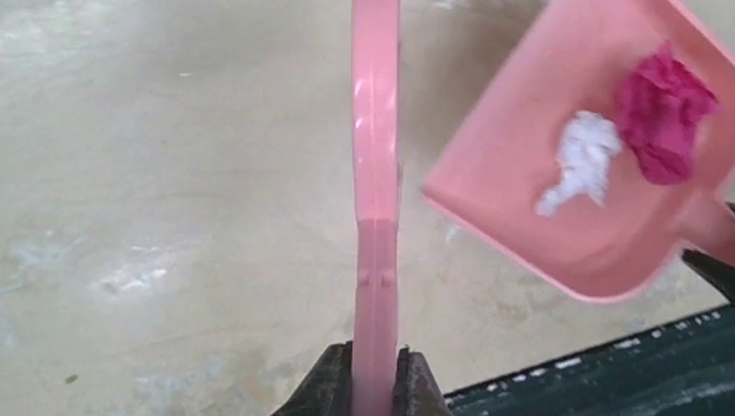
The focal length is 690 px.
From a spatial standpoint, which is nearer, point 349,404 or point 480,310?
point 349,404

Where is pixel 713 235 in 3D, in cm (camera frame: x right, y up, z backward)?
(17.5, -1.4, -33.5)

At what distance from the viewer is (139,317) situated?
0.427 metres

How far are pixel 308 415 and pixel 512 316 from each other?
0.378 m

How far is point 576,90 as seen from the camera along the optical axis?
339 mm

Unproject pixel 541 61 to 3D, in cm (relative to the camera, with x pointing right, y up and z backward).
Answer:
(8.5, 7.1, -33.3)

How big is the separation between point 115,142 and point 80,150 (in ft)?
0.064

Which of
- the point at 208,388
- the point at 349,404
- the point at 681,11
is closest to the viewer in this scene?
the point at 349,404

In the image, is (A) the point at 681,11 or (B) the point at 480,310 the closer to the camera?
(A) the point at 681,11

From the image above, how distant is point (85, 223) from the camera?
0.406 metres

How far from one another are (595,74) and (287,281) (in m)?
0.220

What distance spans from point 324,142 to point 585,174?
0.153 m

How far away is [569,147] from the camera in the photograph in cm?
34.0

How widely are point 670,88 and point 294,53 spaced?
201 millimetres

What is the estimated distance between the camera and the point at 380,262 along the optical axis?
0.143 meters

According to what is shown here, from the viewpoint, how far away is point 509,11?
40.1 centimetres

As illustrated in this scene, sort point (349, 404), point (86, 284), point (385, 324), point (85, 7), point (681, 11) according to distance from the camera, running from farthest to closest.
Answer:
point (86, 284) > point (85, 7) > point (681, 11) > point (385, 324) > point (349, 404)

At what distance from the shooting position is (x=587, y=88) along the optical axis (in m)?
0.340

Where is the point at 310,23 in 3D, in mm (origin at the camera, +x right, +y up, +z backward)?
(-31, 102, -390)

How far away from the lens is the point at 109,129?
39.3 centimetres

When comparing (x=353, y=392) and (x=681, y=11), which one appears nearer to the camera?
(x=353, y=392)

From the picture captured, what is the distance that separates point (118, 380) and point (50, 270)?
3.22 inches

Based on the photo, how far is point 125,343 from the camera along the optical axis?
43.0 cm
